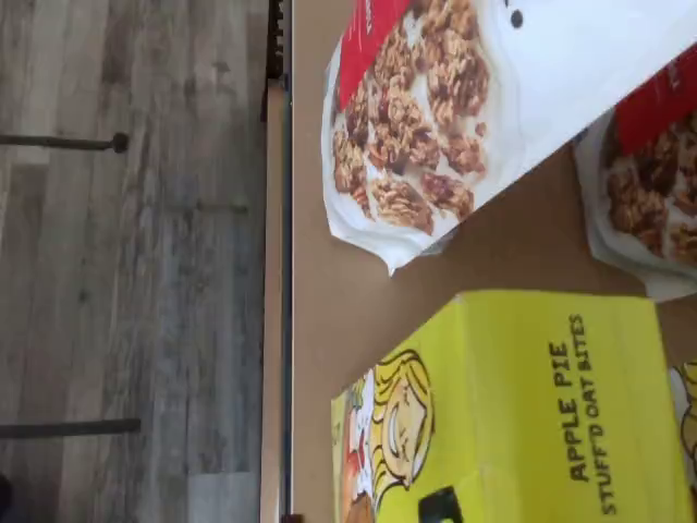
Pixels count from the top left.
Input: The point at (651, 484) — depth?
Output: Approximately 13.4 cm.
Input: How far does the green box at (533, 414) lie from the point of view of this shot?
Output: Approximately 13.5 cm.
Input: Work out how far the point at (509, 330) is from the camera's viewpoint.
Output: Approximately 14.0 cm.
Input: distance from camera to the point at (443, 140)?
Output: Approximately 21.7 cm.
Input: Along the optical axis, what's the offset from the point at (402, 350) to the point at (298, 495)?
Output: Approximately 8.3 cm.
